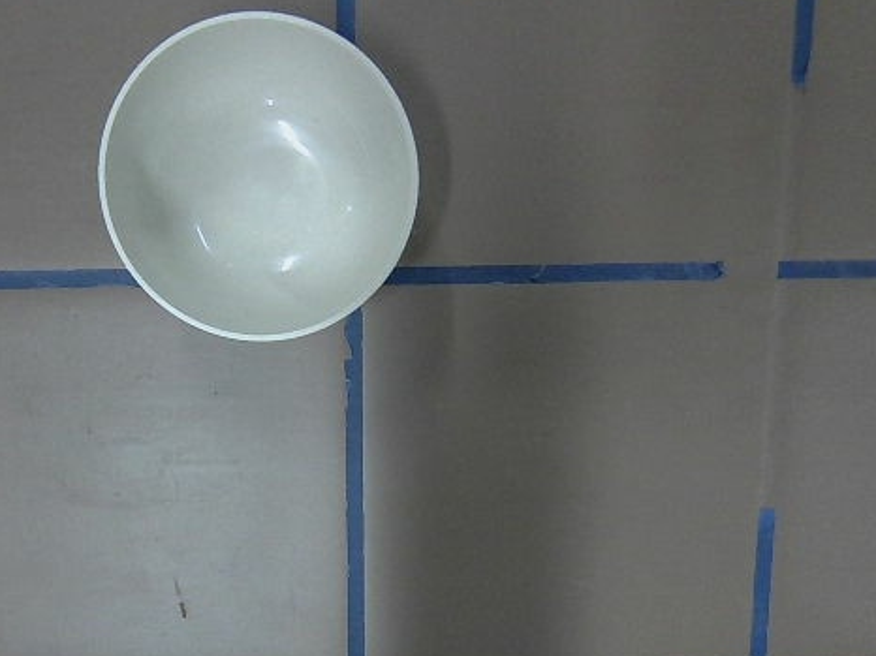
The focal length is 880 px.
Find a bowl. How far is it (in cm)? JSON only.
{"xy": [260, 173], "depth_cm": 47.9}
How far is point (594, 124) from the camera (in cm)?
47.0
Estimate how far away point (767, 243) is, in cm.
48.1
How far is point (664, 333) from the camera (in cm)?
49.4
